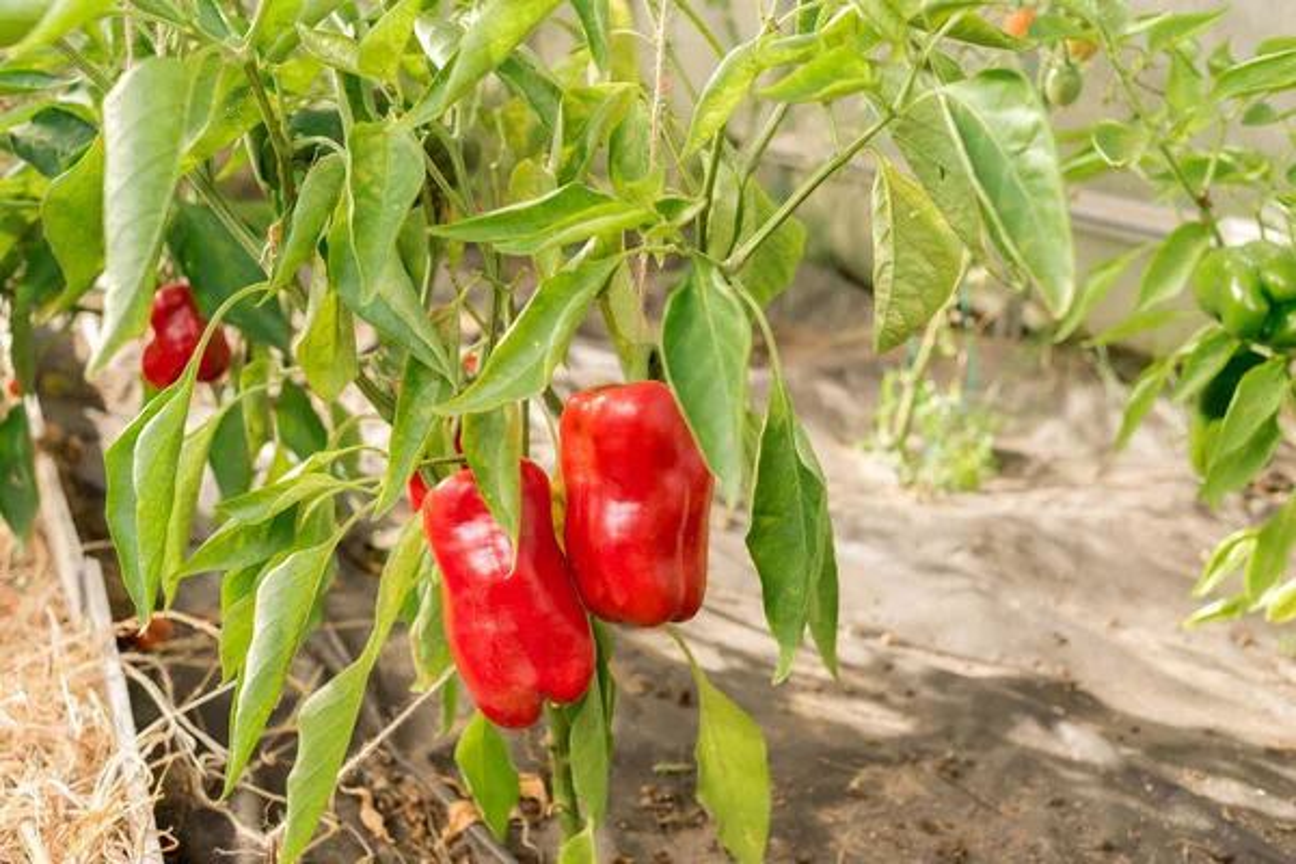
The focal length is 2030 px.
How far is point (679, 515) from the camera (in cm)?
91.7
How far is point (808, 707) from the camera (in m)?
1.524
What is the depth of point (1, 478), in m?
1.486
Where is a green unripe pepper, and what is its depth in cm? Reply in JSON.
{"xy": [1243, 297], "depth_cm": 123.6}
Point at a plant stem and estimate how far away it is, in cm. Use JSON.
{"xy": [841, 156], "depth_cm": 83.1}
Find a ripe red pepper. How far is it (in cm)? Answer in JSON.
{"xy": [508, 601], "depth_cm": 93.7}
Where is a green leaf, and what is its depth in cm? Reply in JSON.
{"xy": [139, 191], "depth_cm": 74.2}
